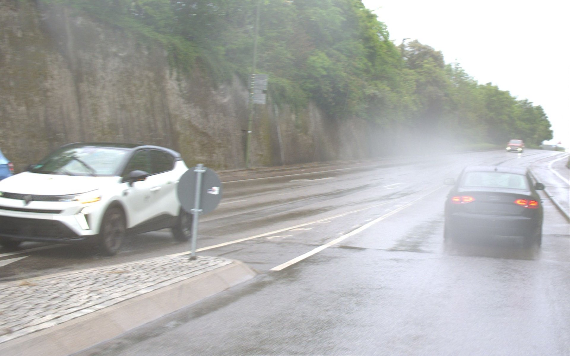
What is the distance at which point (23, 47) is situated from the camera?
25.3 meters

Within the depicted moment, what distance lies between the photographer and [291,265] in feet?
44.0

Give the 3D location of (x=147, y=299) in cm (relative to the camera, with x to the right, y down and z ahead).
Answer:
(-124, 114, 929)

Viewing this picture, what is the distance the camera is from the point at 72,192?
13771 mm

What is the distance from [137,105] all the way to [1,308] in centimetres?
2295

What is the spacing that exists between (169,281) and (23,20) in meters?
16.7

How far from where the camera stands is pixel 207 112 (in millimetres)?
36473

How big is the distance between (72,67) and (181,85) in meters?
7.27

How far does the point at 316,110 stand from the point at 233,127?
11.8 metres

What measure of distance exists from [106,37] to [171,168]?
49.3 feet

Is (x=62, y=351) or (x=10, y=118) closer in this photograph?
(x=62, y=351)

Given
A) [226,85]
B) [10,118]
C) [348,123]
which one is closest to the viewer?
[10,118]

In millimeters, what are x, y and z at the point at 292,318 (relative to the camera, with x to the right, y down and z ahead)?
(85, 1332, 9457)

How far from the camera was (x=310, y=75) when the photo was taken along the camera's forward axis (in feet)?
168

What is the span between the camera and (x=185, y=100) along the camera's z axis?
34.8 metres

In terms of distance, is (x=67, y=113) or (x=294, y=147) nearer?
(x=67, y=113)

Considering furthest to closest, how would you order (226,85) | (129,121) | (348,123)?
(348,123)
(226,85)
(129,121)

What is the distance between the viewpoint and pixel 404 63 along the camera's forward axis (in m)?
79.3

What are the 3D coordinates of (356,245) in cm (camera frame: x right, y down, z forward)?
(117, 113, 1615)

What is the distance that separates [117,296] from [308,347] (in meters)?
2.08

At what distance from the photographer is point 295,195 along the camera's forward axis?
28386mm

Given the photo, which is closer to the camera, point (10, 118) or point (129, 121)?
point (10, 118)

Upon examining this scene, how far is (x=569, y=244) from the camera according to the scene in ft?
59.7
